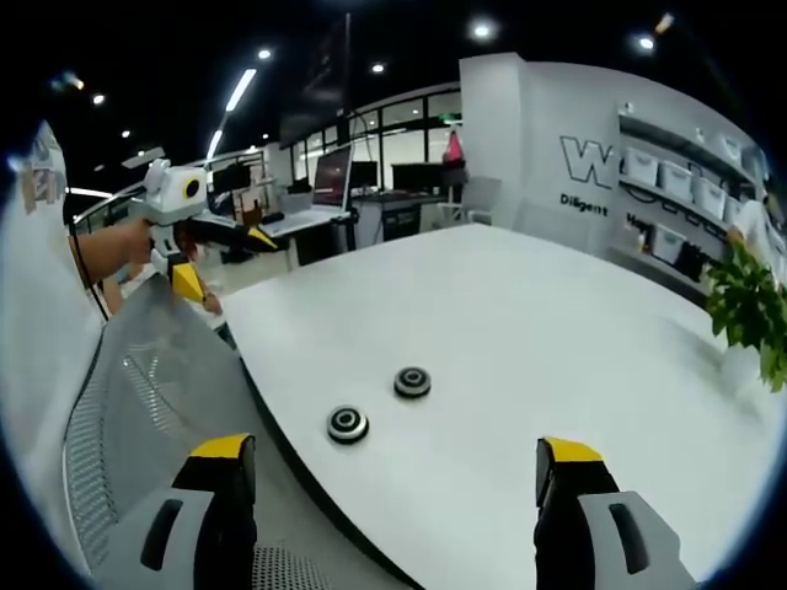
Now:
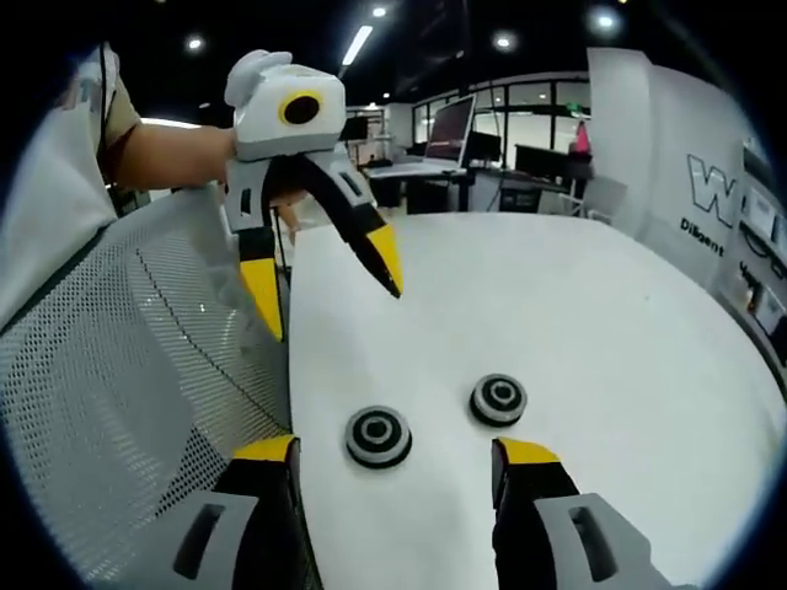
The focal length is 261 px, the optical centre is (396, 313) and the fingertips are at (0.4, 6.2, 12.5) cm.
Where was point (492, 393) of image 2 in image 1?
[406, 379]
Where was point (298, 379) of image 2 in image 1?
[270, 399]
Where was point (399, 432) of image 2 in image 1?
[359, 417]
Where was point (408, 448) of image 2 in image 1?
[367, 425]
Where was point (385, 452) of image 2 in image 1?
[354, 431]
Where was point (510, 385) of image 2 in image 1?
[418, 371]
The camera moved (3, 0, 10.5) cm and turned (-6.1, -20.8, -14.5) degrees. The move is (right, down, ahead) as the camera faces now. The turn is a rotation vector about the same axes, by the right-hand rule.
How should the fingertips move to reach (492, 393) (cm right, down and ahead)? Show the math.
Match in image 1: (406, 379)
Lens distortion: too large to triangulate
Depth ≈ 17.4 cm
Right of the camera ≈ 7.0 cm
Down from the camera ≈ 5.9 cm
Offset = (right, down, depth) - fingertips = (7.0, 5.9, 17.4) - (0.4, 6.2, 12.5) = (6.6, -0.3, 4.9) cm
If I closed now, would that point be between the fingertips? no
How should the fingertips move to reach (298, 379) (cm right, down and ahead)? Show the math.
Match in image 1: (270, 399)
Lens distortion: too large to triangulate
Depth ≈ 21.1 cm
Right of the camera ≈ -8.6 cm
Down from the camera ≈ 5.8 cm
Offset = (right, down, depth) - fingertips = (-8.6, 5.8, 21.1) - (0.4, 6.2, 12.5) = (-9.0, -0.4, 8.6) cm
If I closed now, would that point be between the fingertips? no
